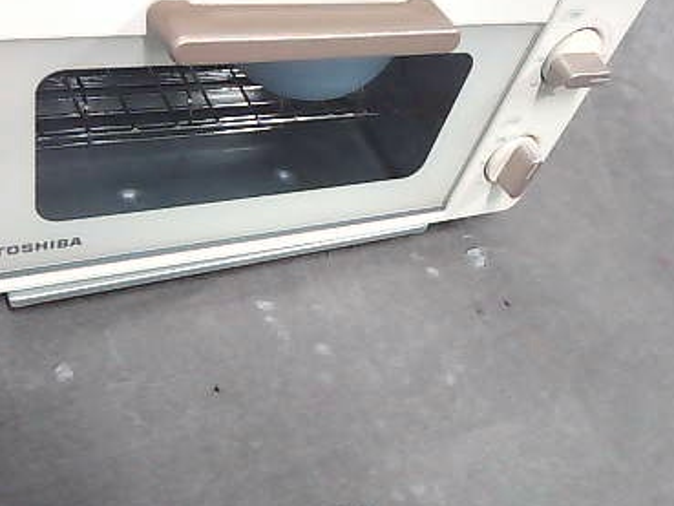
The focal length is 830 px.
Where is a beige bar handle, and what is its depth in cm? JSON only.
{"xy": [200, 31], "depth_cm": 31.5}
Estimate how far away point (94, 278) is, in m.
0.45
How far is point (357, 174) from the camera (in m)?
0.49
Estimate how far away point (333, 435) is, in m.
0.46
